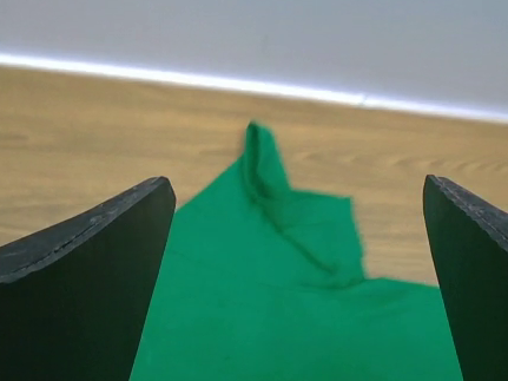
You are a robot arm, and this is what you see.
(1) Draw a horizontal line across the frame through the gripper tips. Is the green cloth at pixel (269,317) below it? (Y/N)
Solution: Y.
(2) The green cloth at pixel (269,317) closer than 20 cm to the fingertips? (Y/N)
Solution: N.
